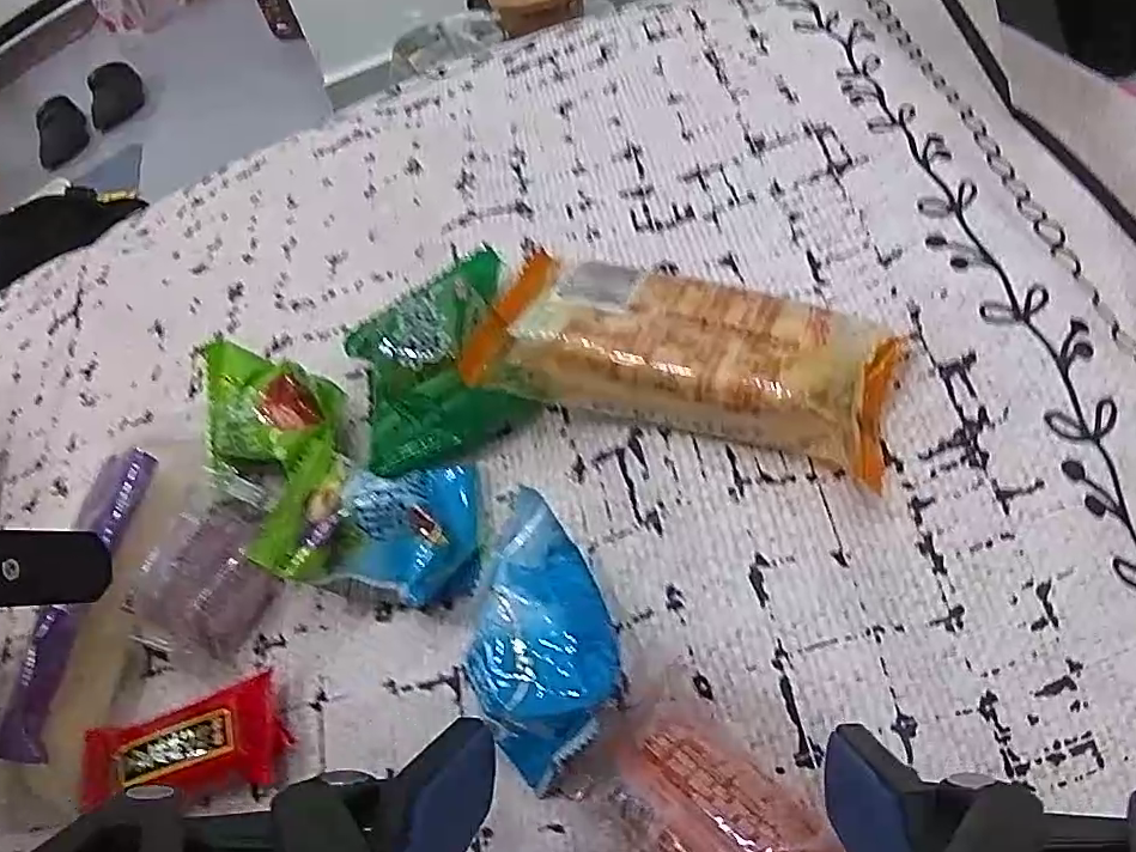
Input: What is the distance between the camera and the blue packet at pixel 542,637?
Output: about 7.2 inches
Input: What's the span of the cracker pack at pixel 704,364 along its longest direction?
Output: about 4.0 inches
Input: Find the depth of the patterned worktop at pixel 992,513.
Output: about 7.7 inches
